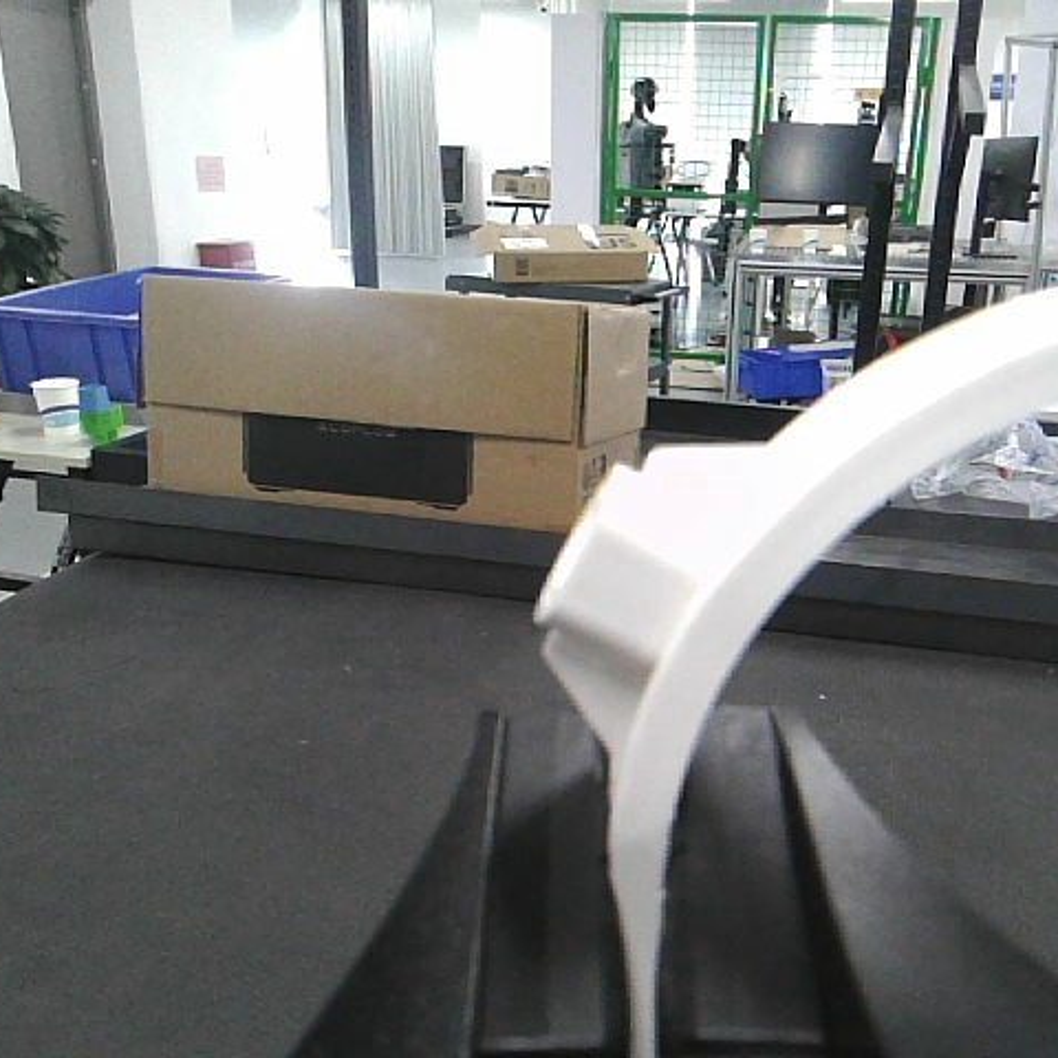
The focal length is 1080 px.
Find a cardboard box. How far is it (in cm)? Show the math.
Location: (375, 386)
Endpoints: (144, 388), (643, 422)
Apparent size = √((643 − 144)² + (422 − 388)²) = 500 px
True size ≈ 50.2 cm
Distance = focal length × true size ÷ apparent size = 1080 × 50.2 ÷ 500 = 108.4 cm
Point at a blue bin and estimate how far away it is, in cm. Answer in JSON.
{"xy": [65, 320], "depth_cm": 170.4}
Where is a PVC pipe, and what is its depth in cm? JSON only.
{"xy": [814, 472], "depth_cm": 8.9}
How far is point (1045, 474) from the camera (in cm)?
155.1
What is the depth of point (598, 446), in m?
1.05
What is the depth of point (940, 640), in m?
0.95
